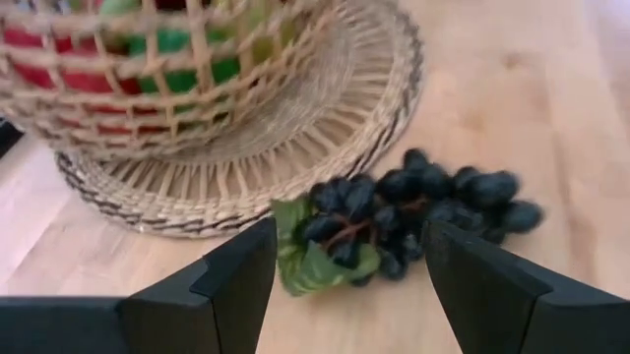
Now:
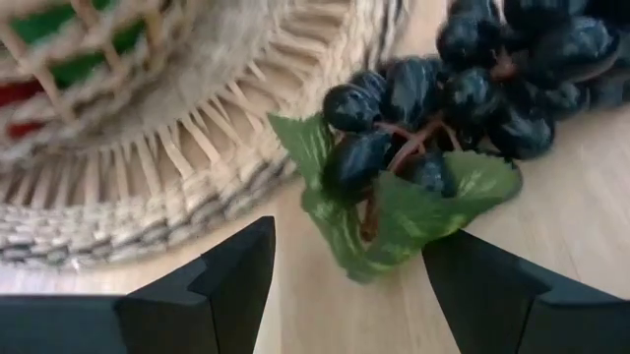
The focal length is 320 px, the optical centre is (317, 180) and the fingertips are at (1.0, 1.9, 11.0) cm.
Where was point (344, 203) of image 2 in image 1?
[303, 248]
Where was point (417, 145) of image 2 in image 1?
[350, 232]
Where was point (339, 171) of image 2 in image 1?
[303, 232]
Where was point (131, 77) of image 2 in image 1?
[218, 119]
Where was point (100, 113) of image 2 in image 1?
[194, 136]
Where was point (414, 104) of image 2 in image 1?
[355, 210]
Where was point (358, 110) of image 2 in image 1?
[326, 201]
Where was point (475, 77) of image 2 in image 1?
[389, 209]
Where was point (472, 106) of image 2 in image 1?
[383, 224]
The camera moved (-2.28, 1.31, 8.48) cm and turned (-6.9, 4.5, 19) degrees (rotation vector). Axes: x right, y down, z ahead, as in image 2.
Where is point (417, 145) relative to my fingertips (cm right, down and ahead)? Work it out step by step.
Match in image 1: (350, 232)
Lens distortion: small
With the camera's turn undone = (350, 232) rotated by (6.9, -4.5, -19) degrees = (334, 184)
Parallax in x = 334 - 417 = -83 px
Pixels from centre = 334 - 317 = 17 px
Depth = (focal length * move right - pixels from centre * move ahead) / parallax = (320 * (-2.28) - 17 * 8.48) / (-83) = (-729.6 - 144.16) / (-83) = -873.76 / (-83) = 10.5 cm
Right of the camera = (x - centre x) * depth / focal length = (417 - 317) * 10.5 / 320 = 3.3 cm
Down from the camera = (y - centre y) * depth / focal length = (145 - 180) * 10.5 / 320 = -1.1 cm
Offset = (right, down, depth) - fingertips = (3.3, -1.1, 10.5) - (1.0, 1.9, 11.0) = (2.3, -3.0, -0.5) cm
Would the fingertips close on that exact spot? no
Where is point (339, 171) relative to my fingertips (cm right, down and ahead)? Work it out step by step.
Match in image 1: (303, 232)
Lens distortion: small
With the camera's turn undone = (303, 232) rotated by (6.9, -4.5, -19) degrees = (290, 200)
Parallax in x = 290 - 339 = -49 px
Pixels from centre = 290 - 317 = -27 px
Depth = (focal length * move right - pixels from centre * move ahead) / parallax = (320 * (-2.28) - (-27) * 8.48) / (-49) = (-729.6 - (-228.96)) / (-49) = -500.64 / (-49) = 10.2 cm
Right of the camera = (x - centre x) * depth / focal length = (339 - 317) * 10.2 / 320 = 0.7 cm
Down from the camera = (y - centre y) * depth / focal length = (171 - 180) * 10.2 / 320 = -0.3 cm
Offset = (right, down, depth) - fingertips = (0.7, -0.3, 10.2) - (1.0, 1.9, 11.0) = (-0.3, -2.2, -0.8) cm
Would the fingertips close on that exact spot? no
